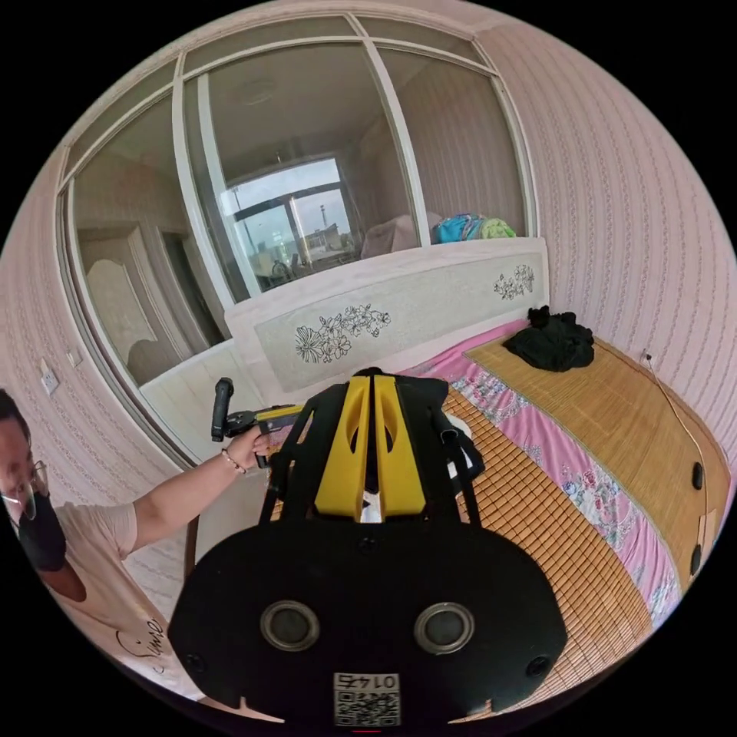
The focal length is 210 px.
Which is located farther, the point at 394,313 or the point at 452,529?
the point at 394,313

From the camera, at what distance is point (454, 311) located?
2.888ft

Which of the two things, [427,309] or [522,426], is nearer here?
[522,426]

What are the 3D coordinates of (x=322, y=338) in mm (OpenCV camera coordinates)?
(-172, -135, 769)

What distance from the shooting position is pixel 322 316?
73.4 centimetres

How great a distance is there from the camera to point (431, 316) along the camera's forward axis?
85.8cm

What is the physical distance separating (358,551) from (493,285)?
113.2cm

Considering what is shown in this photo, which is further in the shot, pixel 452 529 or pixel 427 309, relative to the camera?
pixel 427 309

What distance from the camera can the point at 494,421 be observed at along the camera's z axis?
614mm

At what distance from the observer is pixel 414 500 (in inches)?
2.32

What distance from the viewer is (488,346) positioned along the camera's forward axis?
0.949 m

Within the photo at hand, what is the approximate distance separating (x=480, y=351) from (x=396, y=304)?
468mm

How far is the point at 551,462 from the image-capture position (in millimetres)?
439

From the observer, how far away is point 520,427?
22.27 inches

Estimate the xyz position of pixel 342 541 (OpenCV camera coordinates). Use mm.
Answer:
(-7, 42, 44)

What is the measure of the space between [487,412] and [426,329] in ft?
1.374

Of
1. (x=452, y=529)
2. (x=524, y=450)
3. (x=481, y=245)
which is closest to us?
(x=452, y=529)

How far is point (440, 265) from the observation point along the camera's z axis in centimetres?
76.9

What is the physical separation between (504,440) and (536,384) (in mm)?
317

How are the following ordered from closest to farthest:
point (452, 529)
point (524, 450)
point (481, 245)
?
point (452, 529) → point (524, 450) → point (481, 245)

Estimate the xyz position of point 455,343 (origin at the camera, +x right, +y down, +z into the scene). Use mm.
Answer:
(405, -148, 958)

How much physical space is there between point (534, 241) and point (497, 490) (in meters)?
1.251

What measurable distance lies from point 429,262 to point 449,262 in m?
0.098
